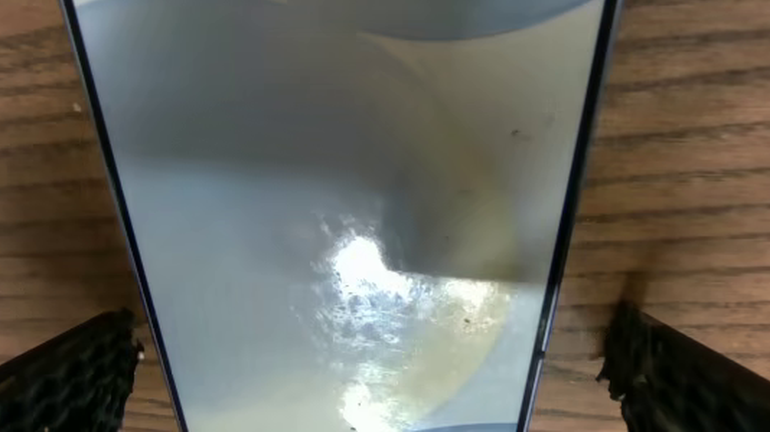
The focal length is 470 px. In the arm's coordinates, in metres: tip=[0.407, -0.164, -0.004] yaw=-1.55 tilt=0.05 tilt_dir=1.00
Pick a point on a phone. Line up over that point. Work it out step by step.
Phone: at (342, 62)
Where the gripper would land: (352, 339)
Gap right in the image ≈ -0.002 m
Gap up in the image ≈ 0.057 m
Image right, in the arm's axes = (cos(yaw), sin(yaw)) = (cos(-1.55), sin(-1.55)) = (0.021, -1.000)
Image up, in the arm's axes = (-sin(yaw), cos(yaw)) = (1.000, 0.021)
Move = gap right × image right + gap up × image up = -0.002 × (0.021, -1.000) + 0.057 × (1.000, 0.021) = (0.057, 0.003) m
Goal = tip + move = (0.407, -0.164) + (0.057, 0.003) = (0.464, -0.161) m
Distance to move = √(0.057² + 0.003²) = 0.057 m
Lined up before moving (within 0.02 m)? 0.057 ≥ 0.02, so no
